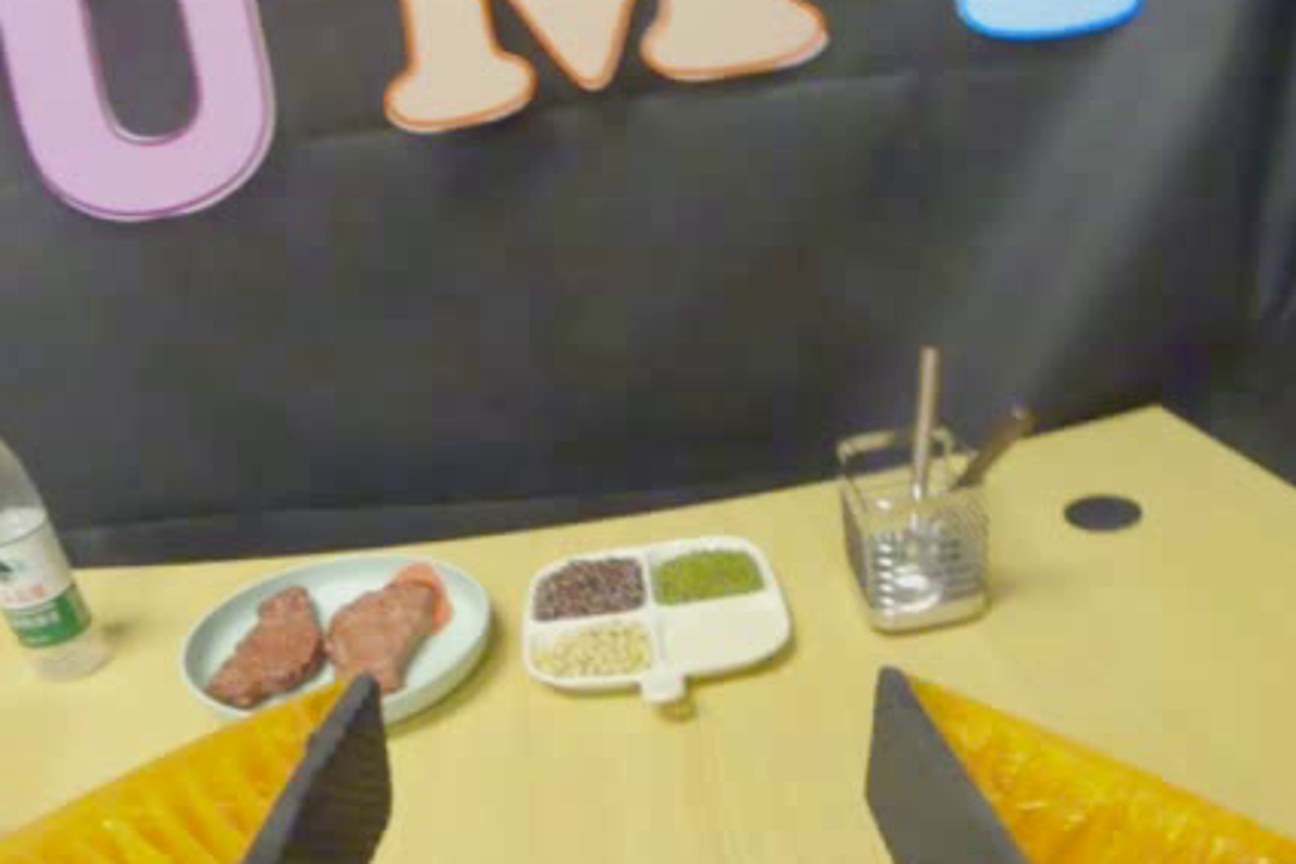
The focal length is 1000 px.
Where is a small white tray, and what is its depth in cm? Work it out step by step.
Pixel: (728, 631)
Opposite edges: (522, 644), (787, 605)
Apparent size = sqrt((787 - 522)**2 + (644 - 605)**2) = 268 px
Physical size ~ 16.1 cm
Distance from the camera = focal length * physical size / apparent size = 1000 * 16.1 / 268 = 60.1 cm
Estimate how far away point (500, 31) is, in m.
0.790
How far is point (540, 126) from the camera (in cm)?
80.7
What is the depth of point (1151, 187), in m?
0.798
